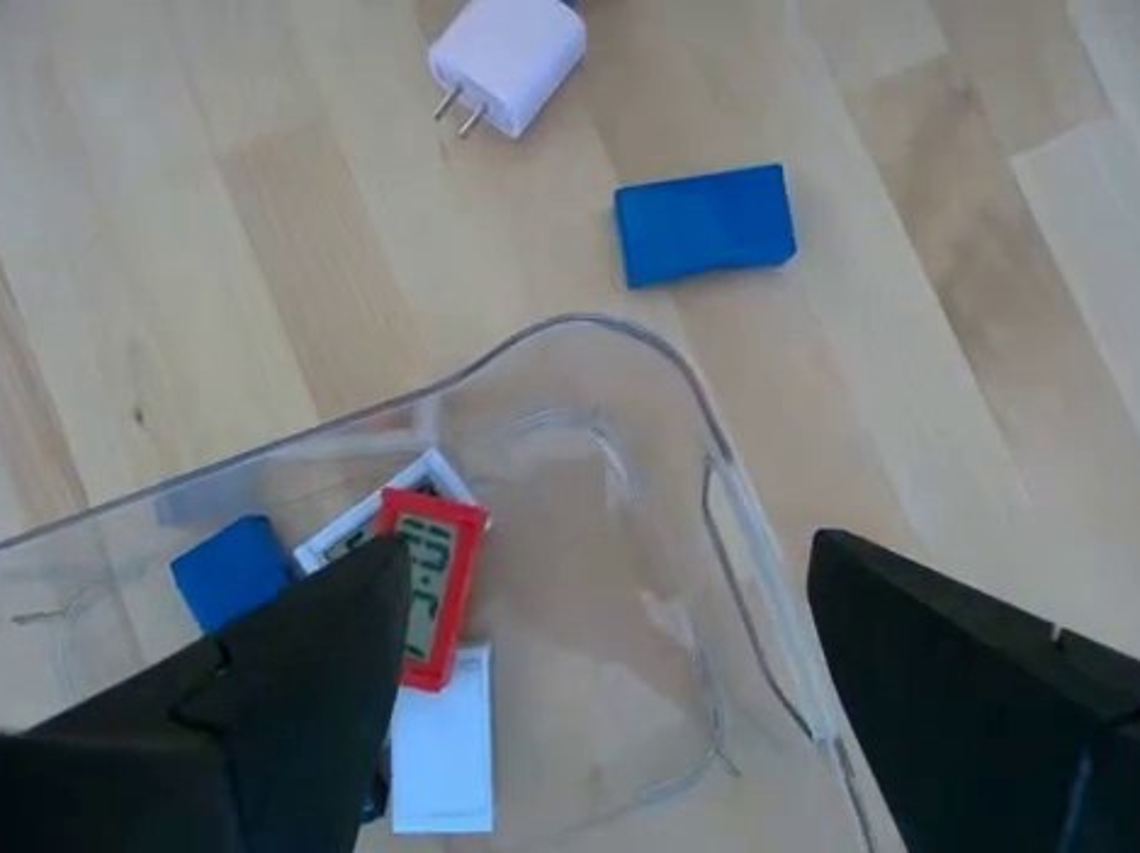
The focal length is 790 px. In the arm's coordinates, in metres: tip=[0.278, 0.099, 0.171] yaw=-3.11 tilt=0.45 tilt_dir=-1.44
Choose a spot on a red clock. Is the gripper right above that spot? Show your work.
Red clock: at (438, 523)
Where the gripper would land: (598, 528)
Gap right in the picture ≈ -0.054 m
Gap up in the picture ≈ 0.003 m
Picture right, in the arm's axes = (cos(yaw), sin(yaw)) = (cos(-3.11), sin(-3.11)) = (-1.000, -0.032)
Picture up, in the arm's axes = (-sin(yaw), cos(yaw)) = (0.032, -1.000)
Move = gap right × picture right + gap up × picture up = -0.054 × (-1.000, -0.032) + 0.003 × (0.032, -1.000) = (0.054, -0.001) m
Target = tip + move = (0.278, 0.099) + (0.054, -0.001) = (0.332, 0.098) m
Distance to move = √(0.054² + (-0.001)²) = 0.054 m
Lined up (within 0.02 m)? 0.054 ≥ 0.02, so no
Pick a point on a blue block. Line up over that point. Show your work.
Blue block: at (703, 222)
Where the gripper would land: (598, 528)
Gap right in the picture ≈ 0.039 m
Gap up in the picture ≈ 0.112 m
Picture right, in the arm's axes = (cos(yaw), sin(yaw)) = (cos(-3.11), sin(-3.11)) = (-1.000, -0.032)
Picture up, in the arm's axes = (-sin(yaw), cos(yaw)) = (0.032, -1.000)
Move = gap right × picture right + gap up × picture up = 0.039 × (-1.000, -0.032) + 0.112 × (0.032, -1.000) = (-0.035, -0.113) m
Target = tip + move = (0.278, 0.099) + (-0.035, -0.113) = (0.243, -0.014) m
Distance to move = √((-0.035)² + (-0.113)²) = 0.118 m
Lined up already (within 0.02 m)? 0.118 ≥ 0.02, so no
